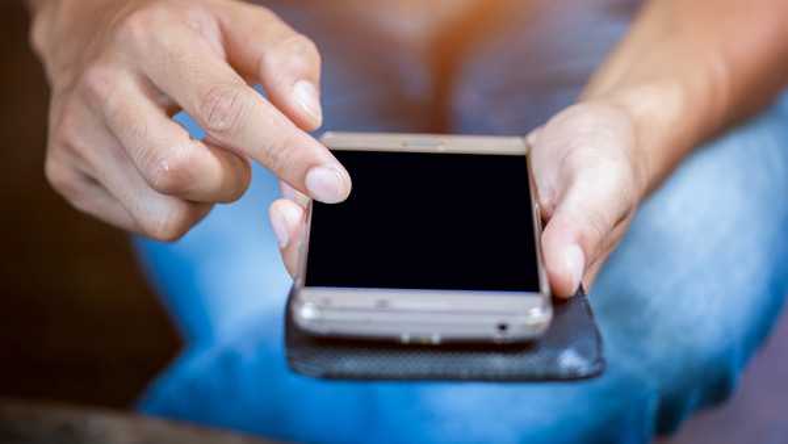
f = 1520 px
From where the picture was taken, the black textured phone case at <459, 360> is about 16.2 inches away.
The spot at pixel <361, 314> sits 16.4 inches from the camera.
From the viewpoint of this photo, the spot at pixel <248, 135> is 17.9 inches away.
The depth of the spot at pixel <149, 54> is 18.8 inches.
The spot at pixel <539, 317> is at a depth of 16.4 inches.
